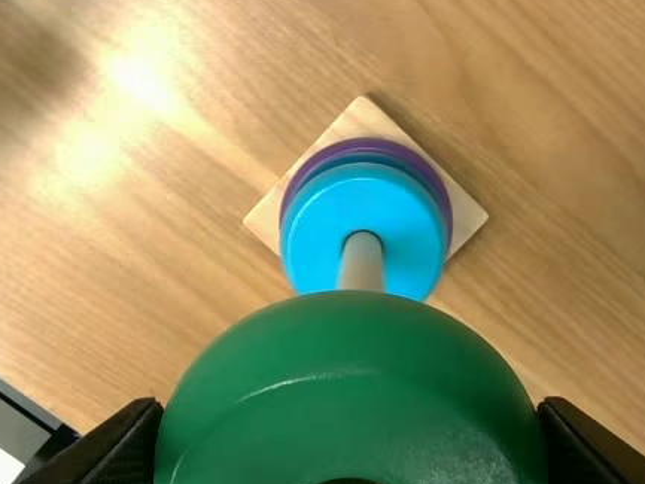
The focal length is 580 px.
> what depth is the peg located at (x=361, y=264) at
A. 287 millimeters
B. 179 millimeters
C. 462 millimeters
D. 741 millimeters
B. 179 millimeters
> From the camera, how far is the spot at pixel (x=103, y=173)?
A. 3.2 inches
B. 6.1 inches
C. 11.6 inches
C. 11.6 inches
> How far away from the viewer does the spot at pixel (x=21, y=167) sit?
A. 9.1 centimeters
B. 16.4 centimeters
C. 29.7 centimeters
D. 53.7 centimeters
C. 29.7 centimeters
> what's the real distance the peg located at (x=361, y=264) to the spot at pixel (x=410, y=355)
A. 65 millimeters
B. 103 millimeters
B. 103 millimeters
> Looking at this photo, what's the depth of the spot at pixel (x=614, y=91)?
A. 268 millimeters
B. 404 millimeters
A. 268 millimeters
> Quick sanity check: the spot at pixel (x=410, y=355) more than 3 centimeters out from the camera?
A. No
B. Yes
B. Yes
